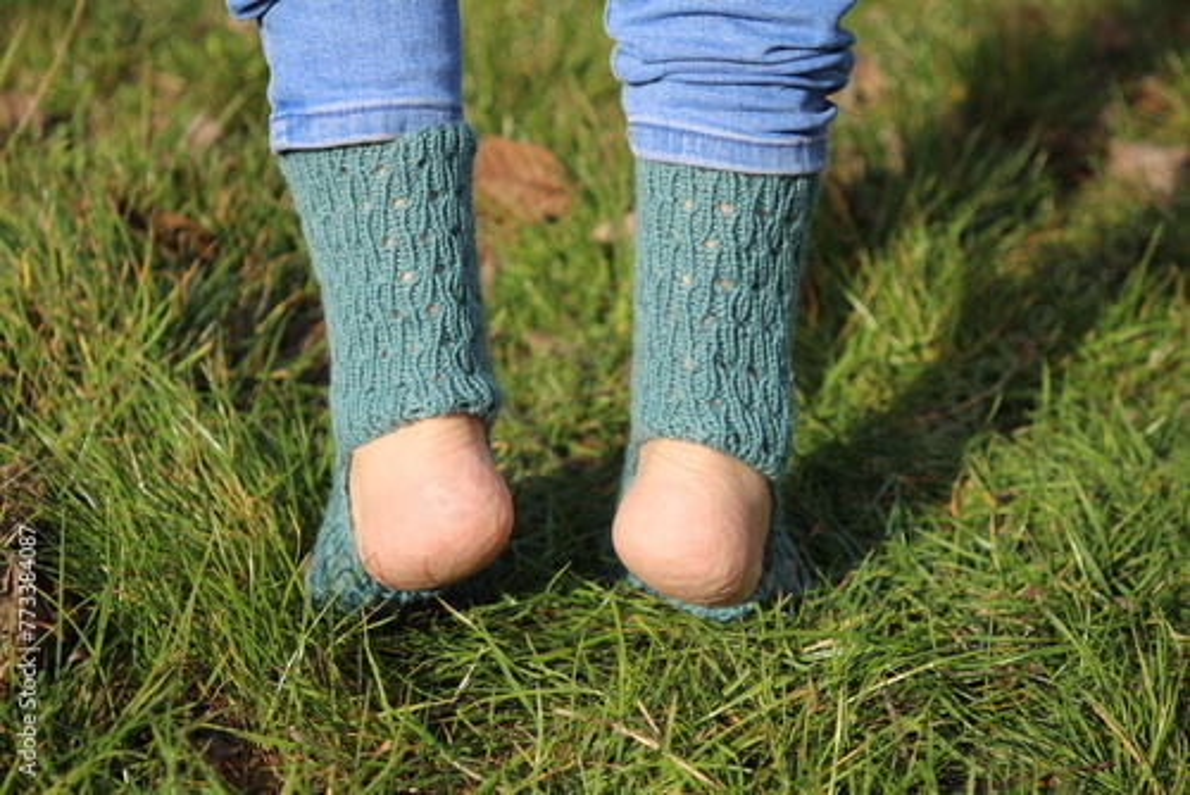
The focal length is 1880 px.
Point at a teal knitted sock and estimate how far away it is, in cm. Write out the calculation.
Pixel: (391, 310)
Edge pixels: (367, 605), (410, 134)
Span in the image = sqrt((410 - 367)**2 + (605 - 134)**2) = 473 px
Real span ~ 23.9 cm
Depth = focal length * real span / span in the image = 1880 * 23.9 / 473 = 95.0 cm
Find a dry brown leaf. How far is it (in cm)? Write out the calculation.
Pixel: (520, 182)
Edge pixels: (477, 155), (565, 208)
Span in the image = sqrt((565 - 477)**2 + (208 - 155)**2) = 103 px
Real span ~ 7.7 cm
Depth = focal length * real span / span in the image = 1880 * 7.7 / 103 = 140.5 cm
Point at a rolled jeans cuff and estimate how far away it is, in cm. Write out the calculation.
Pixel: (727, 151)
Edge pixels: (629, 141), (824, 160)
Span in the image = sqrt((824 - 629)**2 + (160 - 141)**2) = 196 px
Real span ~ 9.7 cm
Depth = focal length * real span / span in the image = 1880 * 9.7 / 196 = 93.0 cm
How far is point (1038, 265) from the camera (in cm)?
139.1
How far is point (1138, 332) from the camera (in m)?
1.283
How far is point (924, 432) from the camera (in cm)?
122.1
